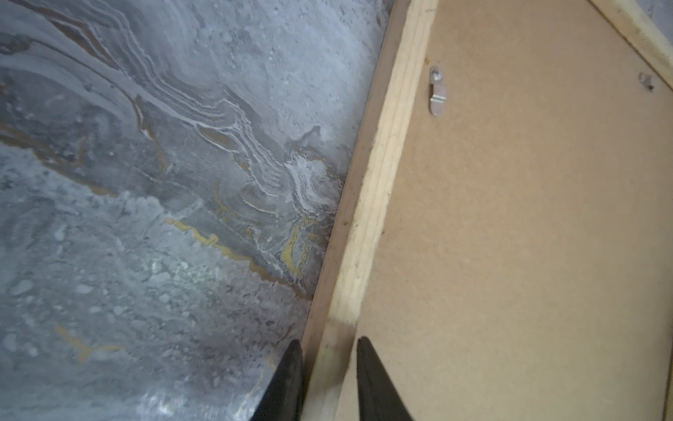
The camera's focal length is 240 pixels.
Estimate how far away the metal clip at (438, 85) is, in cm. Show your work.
Actual size ≈ 2.5 cm
Edges: (438, 67), (438, 115)
Size in the image = 115 - 67 = 48 px
Depth = focal length · actual size / size in the image = 240 · 2.5 / 48 = 12.5 cm
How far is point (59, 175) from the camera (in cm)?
8.1
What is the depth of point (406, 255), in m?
0.12
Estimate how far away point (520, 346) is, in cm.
15.2
